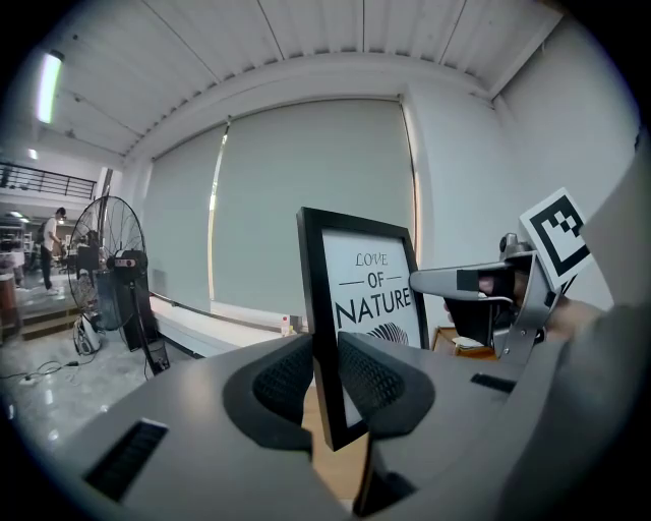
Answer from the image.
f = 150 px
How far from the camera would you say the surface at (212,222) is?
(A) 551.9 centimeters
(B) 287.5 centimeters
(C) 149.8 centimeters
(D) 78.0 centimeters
(C)

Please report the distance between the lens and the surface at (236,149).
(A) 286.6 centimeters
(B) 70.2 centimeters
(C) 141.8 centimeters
(C)

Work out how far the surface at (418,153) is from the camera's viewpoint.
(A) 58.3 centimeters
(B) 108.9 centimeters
(B)

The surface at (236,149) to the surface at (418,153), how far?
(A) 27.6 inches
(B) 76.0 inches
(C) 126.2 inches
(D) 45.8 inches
(B)

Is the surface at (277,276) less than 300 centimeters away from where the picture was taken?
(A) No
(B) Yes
(B)

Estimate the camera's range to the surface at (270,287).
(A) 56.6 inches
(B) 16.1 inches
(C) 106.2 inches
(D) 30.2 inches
(A)

